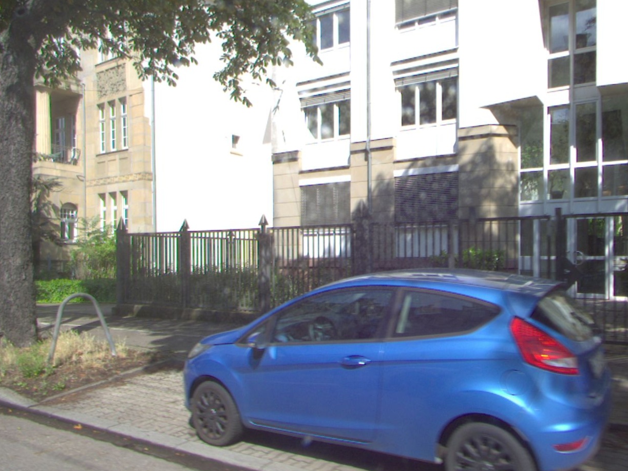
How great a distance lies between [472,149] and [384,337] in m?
10.3

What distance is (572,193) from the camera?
12838 mm

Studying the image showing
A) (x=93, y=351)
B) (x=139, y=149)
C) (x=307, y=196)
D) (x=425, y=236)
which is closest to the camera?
(x=93, y=351)

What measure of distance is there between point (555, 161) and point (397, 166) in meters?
4.76

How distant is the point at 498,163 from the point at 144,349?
10.2 meters

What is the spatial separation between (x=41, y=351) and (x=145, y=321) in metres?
4.34

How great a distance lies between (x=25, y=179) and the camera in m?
8.59

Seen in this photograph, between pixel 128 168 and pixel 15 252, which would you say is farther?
pixel 128 168

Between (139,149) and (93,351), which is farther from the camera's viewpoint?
(139,149)

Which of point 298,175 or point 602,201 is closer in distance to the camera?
point 602,201

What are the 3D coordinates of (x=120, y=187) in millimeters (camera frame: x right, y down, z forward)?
(-8569, -2037, 24309)

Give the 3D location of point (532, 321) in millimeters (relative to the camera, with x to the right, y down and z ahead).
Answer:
(1384, 521, 3021)

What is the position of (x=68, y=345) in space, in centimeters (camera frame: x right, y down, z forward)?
(-367, 163, 817)

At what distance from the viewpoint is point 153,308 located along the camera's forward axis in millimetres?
12875

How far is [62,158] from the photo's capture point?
83.5 feet

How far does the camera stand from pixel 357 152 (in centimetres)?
1652

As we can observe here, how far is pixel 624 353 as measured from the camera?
6489 mm

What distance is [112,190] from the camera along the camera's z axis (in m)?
24.7

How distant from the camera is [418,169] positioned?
49.6 ft

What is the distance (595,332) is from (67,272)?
22.2 meters

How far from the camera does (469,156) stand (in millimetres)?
14158

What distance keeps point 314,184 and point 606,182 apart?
31.3 ft

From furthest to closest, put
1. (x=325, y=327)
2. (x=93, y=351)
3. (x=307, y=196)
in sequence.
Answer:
(x=307, y=196) > (x=93, y=351) > (x=325, y=327)
